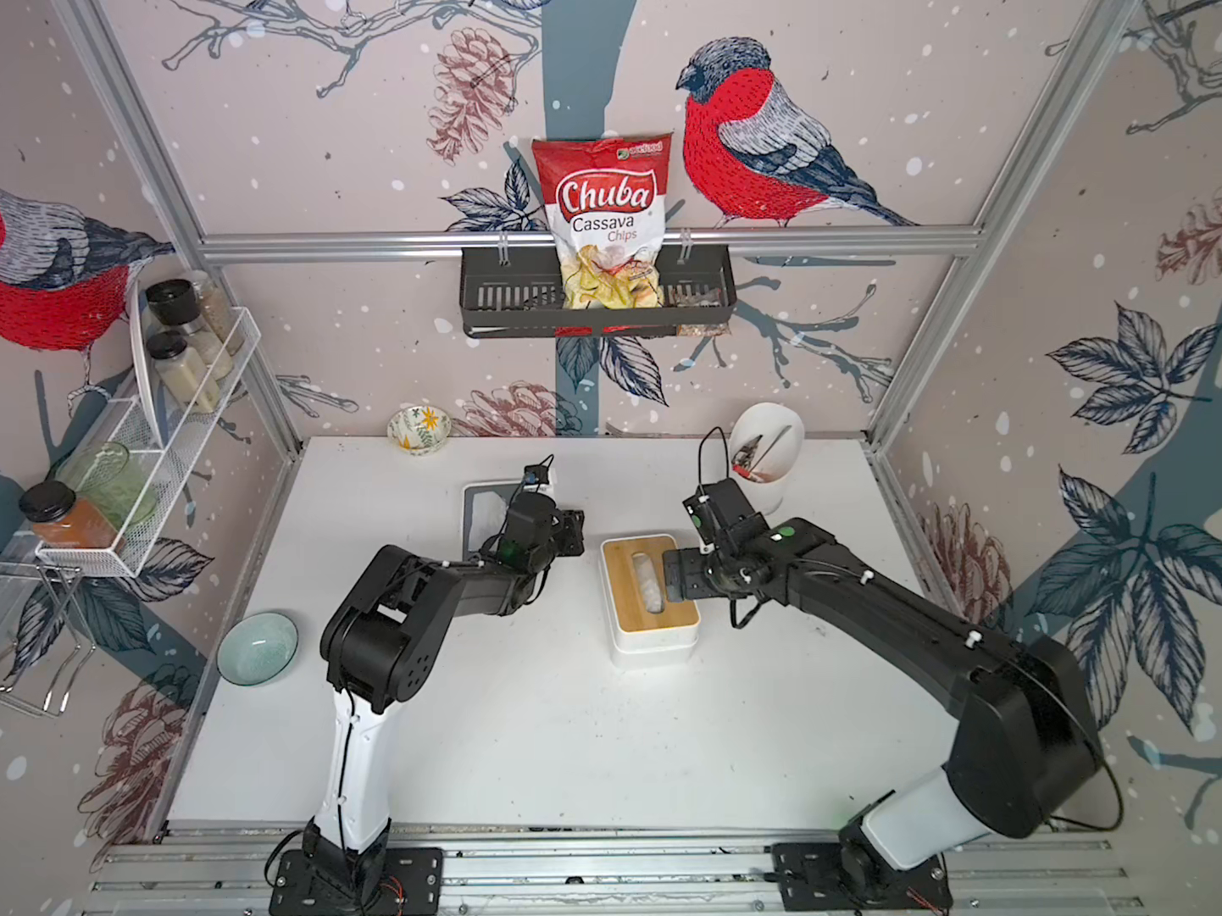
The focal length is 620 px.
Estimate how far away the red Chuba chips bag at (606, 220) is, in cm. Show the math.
Physical span ≈ 16.1 cm
Edge pixels: (547, 220), (665, 220)
Span in pixels = 665 − 547 = 118 px
Distance = focal length × physical span ÷ span in pixels = 620 × 16.1 ÷ 118 = 84.6 cm
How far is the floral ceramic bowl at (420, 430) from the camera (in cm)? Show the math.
Physical span ≈ 12.9 cm
Edge pixels: (386, 430), (453, 430)
Span in pixels = 453 − 386 = 67 px
Distance = focal length × physical span ÷ span in pixels = 620 × 12.9 ÷ 67 = 119.4 cm
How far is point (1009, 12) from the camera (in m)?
0.749
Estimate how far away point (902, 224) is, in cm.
96.4
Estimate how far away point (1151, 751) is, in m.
0.715
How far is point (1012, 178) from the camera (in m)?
0.864
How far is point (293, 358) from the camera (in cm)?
111.8
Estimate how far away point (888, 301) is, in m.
1.075
